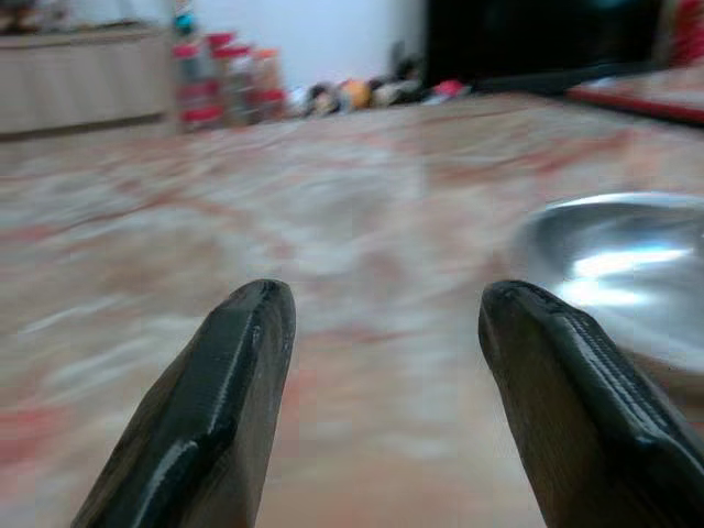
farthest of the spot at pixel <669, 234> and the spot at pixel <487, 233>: spot at pixel <487, 233>
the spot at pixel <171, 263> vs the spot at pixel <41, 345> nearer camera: spot at pixel <41, 345>
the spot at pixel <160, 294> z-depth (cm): 33.1
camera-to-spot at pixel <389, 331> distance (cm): 27.5
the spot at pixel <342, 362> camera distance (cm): 25.4
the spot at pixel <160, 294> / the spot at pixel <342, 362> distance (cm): 16.2
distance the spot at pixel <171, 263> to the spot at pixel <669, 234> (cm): 36.6
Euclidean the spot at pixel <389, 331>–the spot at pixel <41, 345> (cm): 22.6
